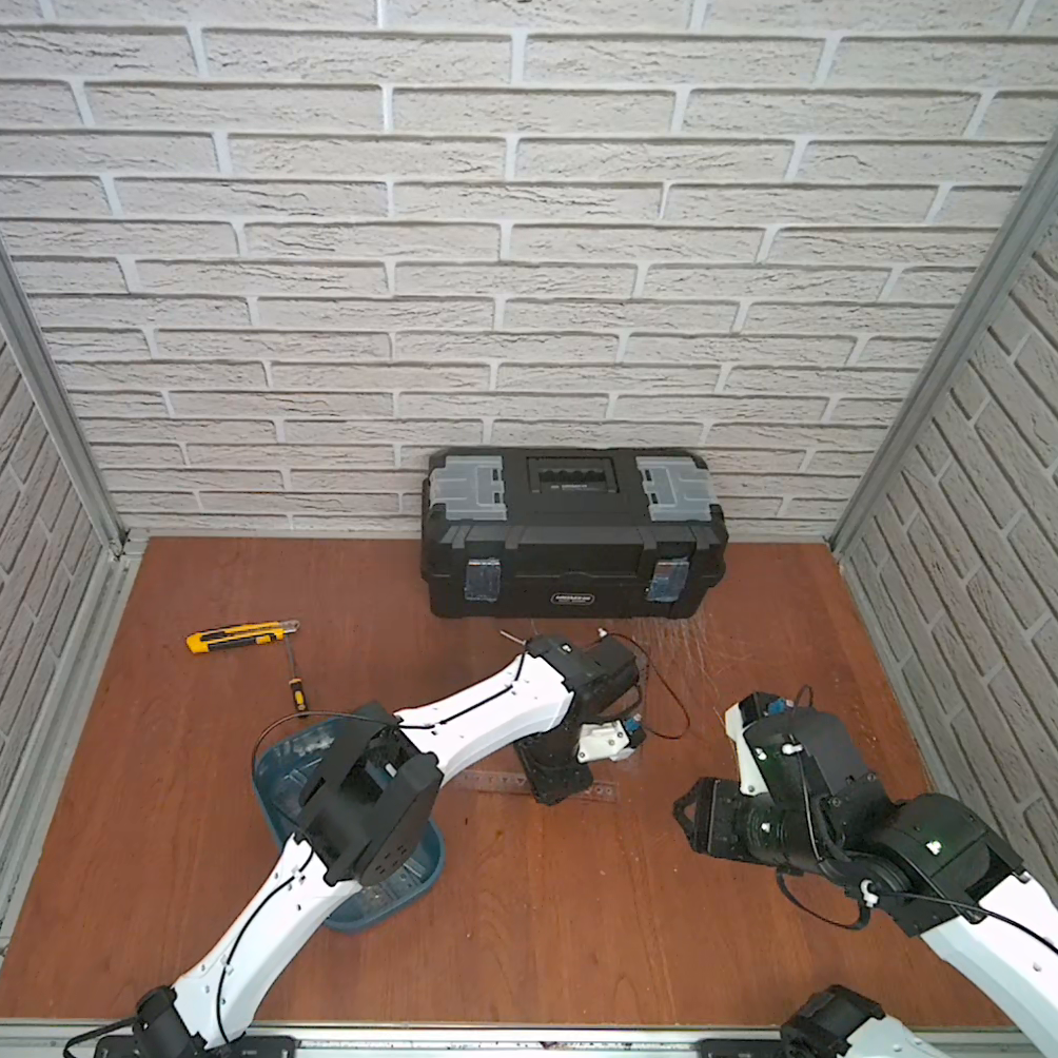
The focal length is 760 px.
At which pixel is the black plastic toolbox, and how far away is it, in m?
(562, 531), 0.995 m
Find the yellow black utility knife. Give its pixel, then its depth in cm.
(247, 632), 110.7 cm
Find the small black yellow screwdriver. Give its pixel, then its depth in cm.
(300, 699), 102.2 cm
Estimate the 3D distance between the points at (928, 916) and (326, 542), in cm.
95.6
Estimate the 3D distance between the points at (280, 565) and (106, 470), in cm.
30.1
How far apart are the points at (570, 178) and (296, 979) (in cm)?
92.6
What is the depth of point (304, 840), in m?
0.632
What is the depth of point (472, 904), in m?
0.873
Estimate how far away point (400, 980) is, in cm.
81.9
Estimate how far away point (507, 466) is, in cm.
107.7
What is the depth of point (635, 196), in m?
0.864
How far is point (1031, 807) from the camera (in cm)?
87.0
